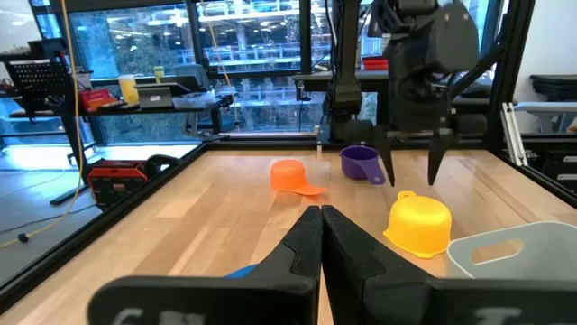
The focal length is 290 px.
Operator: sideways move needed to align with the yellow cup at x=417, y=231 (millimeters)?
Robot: 145 millimeters right
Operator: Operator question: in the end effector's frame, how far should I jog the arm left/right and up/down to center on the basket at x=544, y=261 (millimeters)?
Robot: 233 millimeters right and 126 millimeters down
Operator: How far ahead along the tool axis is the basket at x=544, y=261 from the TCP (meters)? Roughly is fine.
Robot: 0.13 meters
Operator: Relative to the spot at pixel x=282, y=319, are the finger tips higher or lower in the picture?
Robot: higher
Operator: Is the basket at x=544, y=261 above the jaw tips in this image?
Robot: no
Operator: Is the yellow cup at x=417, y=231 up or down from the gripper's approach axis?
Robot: down
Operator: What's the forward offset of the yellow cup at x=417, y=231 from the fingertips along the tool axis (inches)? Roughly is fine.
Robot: 8 inches
